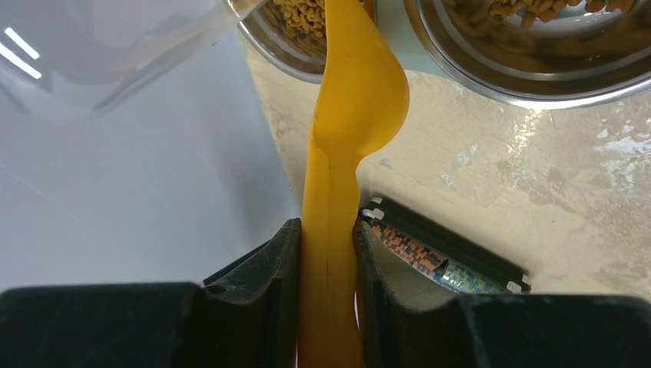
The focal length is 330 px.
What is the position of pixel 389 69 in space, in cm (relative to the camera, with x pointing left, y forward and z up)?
(-2.6, 14.9, 5.3)

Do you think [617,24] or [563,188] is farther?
[563,188]

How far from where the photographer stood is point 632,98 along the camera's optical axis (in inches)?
7.73

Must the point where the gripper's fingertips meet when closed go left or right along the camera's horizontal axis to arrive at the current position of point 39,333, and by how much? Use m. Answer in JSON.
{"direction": "left", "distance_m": 0.025}

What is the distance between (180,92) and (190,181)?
118mm

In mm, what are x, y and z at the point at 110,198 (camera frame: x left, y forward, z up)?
(234, 349, -11)

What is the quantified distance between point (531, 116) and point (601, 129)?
0.138ft

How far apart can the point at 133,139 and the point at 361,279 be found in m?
0.332

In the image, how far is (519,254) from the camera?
361 millimetres

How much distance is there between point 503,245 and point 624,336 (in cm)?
37.5

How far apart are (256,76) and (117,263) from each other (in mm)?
275

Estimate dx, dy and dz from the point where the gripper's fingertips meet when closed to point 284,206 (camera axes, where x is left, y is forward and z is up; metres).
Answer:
(0.090, 0.502, -0.009)

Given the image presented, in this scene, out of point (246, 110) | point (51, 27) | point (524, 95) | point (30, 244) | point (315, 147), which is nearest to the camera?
point (315, 147)

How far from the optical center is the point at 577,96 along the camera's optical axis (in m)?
0.161

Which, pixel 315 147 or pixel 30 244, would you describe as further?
pixel 30 244

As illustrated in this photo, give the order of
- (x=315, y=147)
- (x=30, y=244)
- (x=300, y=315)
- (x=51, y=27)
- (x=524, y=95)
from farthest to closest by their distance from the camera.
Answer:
(x=30, y=244) → (x=51, y=27) → (x=524, y=95) → (x=315, y=147) → (x=300, y=315)

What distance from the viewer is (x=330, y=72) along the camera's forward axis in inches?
5.75

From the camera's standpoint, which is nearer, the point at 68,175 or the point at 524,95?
the point at 524,95

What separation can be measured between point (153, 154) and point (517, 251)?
41.5 centimetres

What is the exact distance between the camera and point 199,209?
1.536 feet

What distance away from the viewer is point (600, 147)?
0.748ft

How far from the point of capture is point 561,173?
0.260 m

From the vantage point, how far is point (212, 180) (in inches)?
18.34

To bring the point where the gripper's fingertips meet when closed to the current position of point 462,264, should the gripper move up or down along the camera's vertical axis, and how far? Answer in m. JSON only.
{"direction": "down", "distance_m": 0.061}

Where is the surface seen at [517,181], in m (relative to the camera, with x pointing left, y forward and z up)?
(-0.163, 0.289, 0.006)

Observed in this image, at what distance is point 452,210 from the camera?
37.0 centimetres

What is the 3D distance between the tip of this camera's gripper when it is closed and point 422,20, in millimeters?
128
